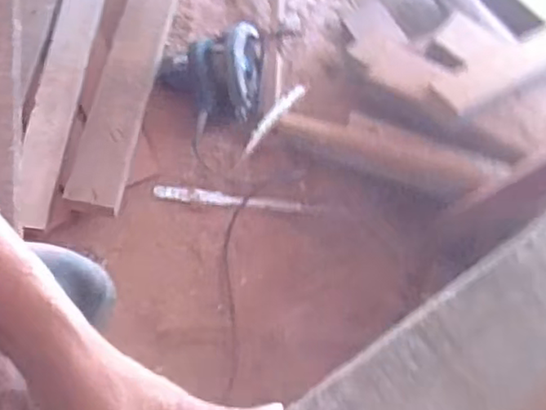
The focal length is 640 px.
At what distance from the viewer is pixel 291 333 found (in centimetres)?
130.1

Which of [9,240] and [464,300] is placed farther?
[464,300]

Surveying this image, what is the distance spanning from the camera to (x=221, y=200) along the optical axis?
1349mm

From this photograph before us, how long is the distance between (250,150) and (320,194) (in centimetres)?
16.6

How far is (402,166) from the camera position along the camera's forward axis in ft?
4.160

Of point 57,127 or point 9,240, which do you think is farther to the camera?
point 57,127

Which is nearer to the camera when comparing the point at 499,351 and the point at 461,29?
the point at 499,351

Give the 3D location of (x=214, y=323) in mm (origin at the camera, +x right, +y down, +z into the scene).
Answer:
(-121, 230, 1314)

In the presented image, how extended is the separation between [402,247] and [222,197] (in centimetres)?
36.6

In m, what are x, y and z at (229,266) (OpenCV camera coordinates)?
(-0.092, 0.122, 1.338)

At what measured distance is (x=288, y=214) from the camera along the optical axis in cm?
133.7

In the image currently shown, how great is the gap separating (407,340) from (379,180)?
80.1 cm

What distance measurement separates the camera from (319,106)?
53.67 inches

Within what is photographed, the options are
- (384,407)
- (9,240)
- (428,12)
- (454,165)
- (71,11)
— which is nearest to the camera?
(9,240)

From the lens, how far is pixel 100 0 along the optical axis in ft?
4.466

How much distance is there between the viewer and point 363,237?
1300 millimetres

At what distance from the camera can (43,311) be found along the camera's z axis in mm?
368

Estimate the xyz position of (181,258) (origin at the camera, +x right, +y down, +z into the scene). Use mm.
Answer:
(-190, 107, 1334)

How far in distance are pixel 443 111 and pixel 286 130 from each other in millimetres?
302

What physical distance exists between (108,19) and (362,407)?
1.177m

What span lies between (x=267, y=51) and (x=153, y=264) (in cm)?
54.1

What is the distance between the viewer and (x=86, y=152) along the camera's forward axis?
4.052 ft

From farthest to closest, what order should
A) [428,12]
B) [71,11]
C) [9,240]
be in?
[428,12], [71,11], [9,240]
